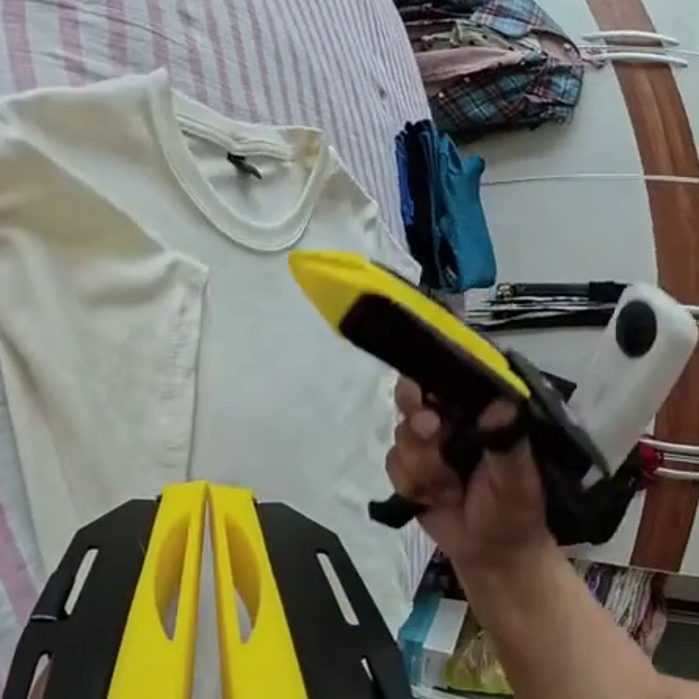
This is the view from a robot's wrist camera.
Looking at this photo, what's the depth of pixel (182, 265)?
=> ~26.9 centimeters
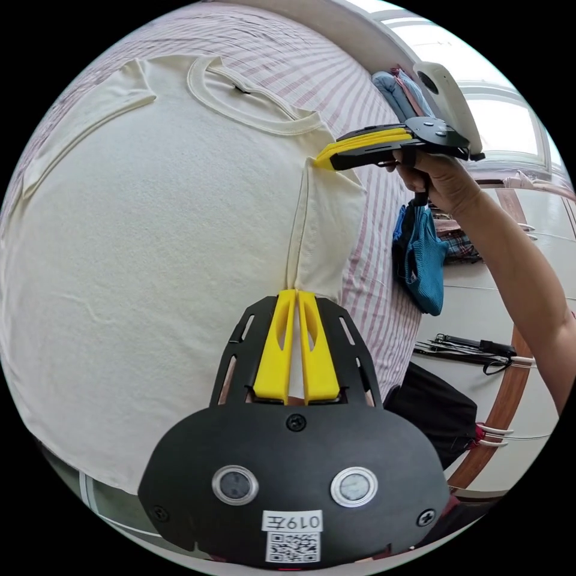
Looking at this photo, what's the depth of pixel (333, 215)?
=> ~23.5 centimeters
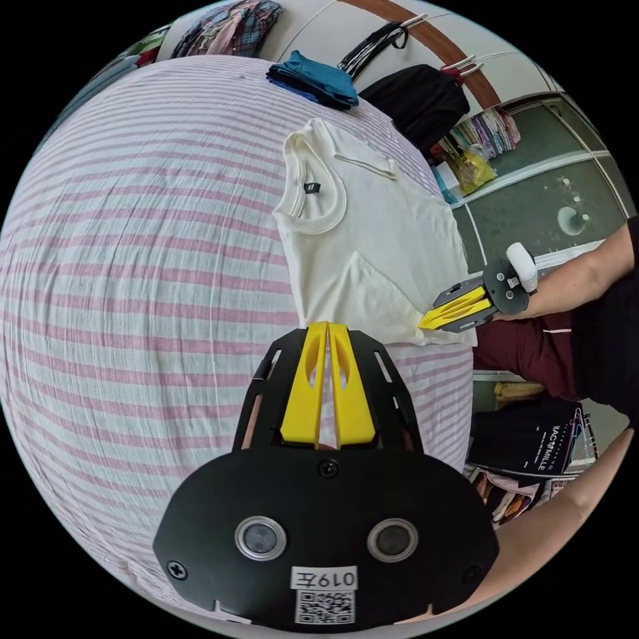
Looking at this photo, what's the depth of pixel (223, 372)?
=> ~18.5 centimeters
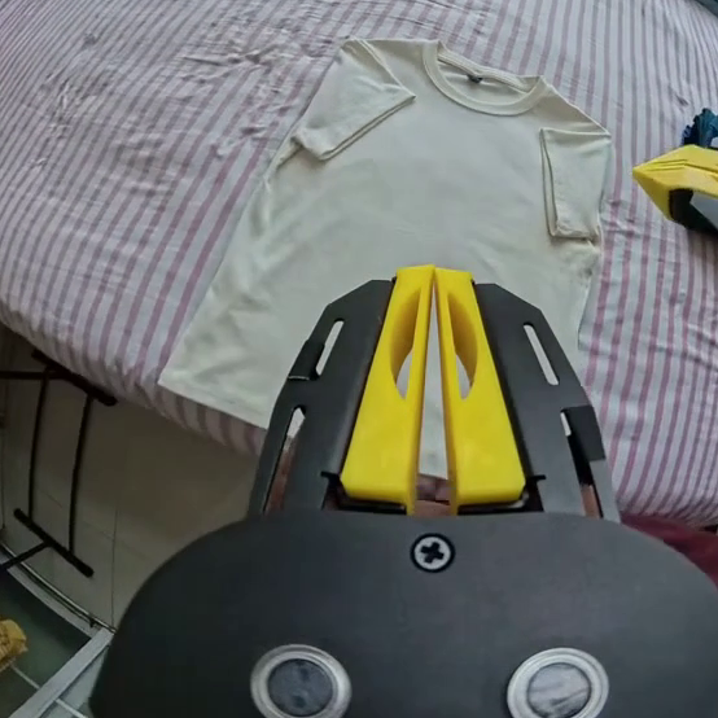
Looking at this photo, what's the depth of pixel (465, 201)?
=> ~48.4 centimeters
